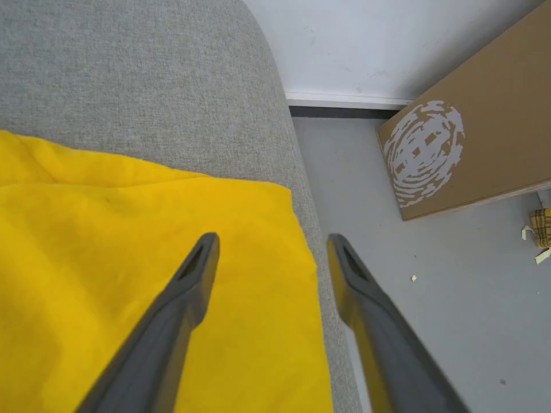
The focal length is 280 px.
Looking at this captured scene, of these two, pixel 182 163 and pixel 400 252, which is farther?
pixel 400 252

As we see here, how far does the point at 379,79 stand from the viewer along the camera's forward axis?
1.873 feet

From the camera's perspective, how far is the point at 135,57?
17.4cm

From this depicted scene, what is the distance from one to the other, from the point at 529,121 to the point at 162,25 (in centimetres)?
49.9

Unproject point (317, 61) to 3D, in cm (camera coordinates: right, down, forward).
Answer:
(7.2, -25.5, 49.0)

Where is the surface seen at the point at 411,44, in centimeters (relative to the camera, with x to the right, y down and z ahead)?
(23.8, -28.4, 48.6)

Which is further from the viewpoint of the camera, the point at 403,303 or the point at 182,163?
the point at 403,303

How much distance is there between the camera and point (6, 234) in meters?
0.10

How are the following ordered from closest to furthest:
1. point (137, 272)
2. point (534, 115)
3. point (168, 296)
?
point (168, 296) → point (137, 272) → point (534, 115)

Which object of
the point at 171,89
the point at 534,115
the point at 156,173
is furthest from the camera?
the point at 534,115

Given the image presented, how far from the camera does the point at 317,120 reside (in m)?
0.65

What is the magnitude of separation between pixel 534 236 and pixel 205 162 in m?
1.03

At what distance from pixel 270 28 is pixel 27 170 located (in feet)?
1.27

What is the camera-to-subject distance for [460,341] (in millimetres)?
632

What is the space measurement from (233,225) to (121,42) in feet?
0.45

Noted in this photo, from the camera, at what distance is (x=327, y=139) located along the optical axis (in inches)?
25.34

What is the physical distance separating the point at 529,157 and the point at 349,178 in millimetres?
311

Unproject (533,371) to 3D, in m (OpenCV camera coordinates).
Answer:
(0.652, 0.419, 0.684)

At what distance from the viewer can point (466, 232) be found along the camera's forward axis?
0.72 metres

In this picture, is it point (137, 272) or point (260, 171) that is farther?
point (260, 171)

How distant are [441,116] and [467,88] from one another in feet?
0.21

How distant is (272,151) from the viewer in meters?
0.20

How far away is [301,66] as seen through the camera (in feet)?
1.63
